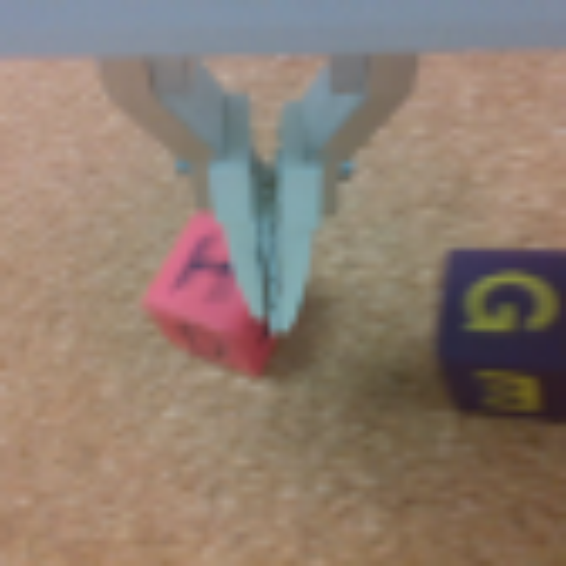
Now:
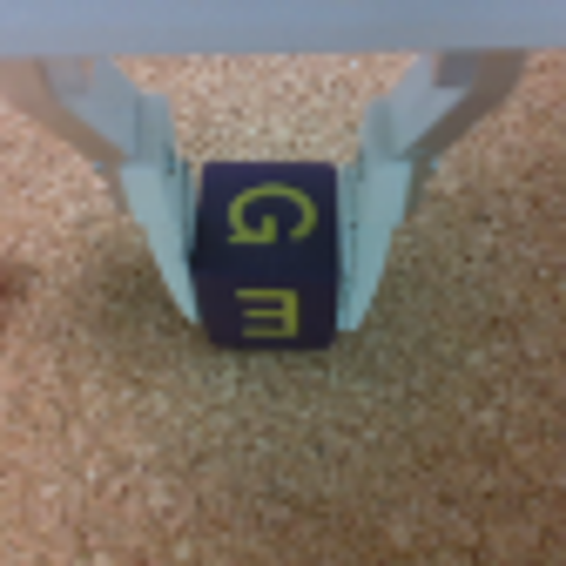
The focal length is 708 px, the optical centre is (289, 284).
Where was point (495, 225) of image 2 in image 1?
out of view
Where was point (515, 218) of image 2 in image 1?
out of view
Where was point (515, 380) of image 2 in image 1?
out of view
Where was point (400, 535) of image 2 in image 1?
out of view
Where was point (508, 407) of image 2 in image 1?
out of view
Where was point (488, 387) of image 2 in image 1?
out of view
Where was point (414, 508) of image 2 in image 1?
out of view
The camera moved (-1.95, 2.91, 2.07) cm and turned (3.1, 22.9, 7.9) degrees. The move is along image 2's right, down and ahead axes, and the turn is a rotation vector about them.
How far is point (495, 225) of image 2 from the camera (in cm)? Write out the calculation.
Match in image 1: out of view, so can't triangulate
Depth by eye ≈ 21.2 cm
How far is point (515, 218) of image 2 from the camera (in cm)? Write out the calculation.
Match in image 1: out of view, so can't triangulate
Depth by eye ≈ 21.3 cm
